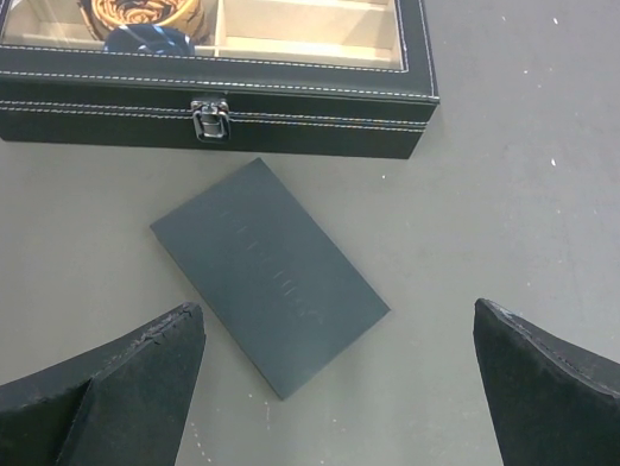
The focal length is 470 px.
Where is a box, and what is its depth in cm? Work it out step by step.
Pixel: (269, 274)
Edge pixels: (206, 190), (335, 355)
Size in pixels = sqrt((335 - 206)**2 + (355 - 190)**2) = 209 px
Real size ~ 15.9 cm
Depth = focal length * real size / size in pixels = 470 * 15.9 / 209 = 35.8 cm
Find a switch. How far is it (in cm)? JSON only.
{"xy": [210, 120], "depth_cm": 34.6}
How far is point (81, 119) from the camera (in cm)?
34.5
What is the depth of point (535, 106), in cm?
45.7
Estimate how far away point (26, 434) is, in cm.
6.7
